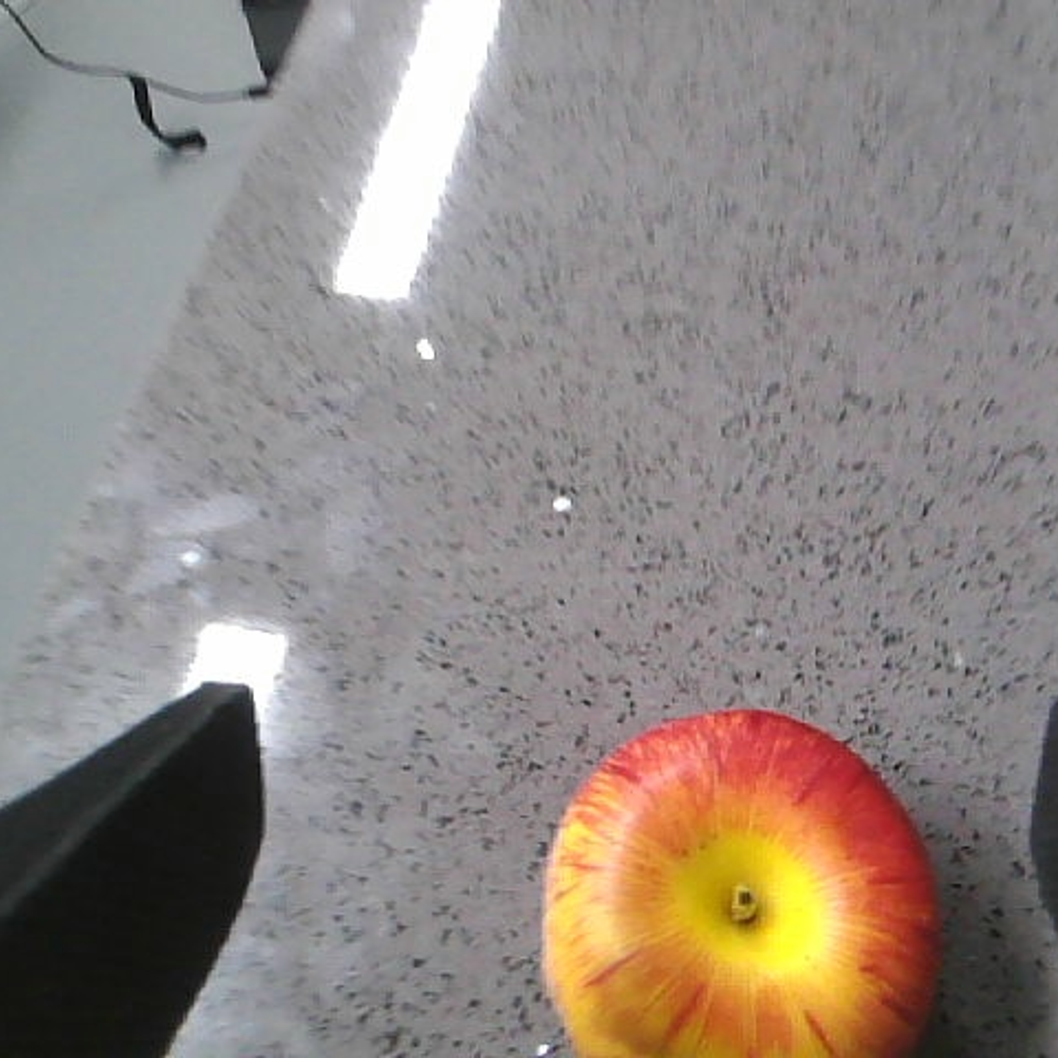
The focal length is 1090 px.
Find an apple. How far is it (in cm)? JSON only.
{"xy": [741, 909], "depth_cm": 18.5}
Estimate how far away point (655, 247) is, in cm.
33.8
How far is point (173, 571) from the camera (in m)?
0.292
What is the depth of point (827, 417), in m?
0.305
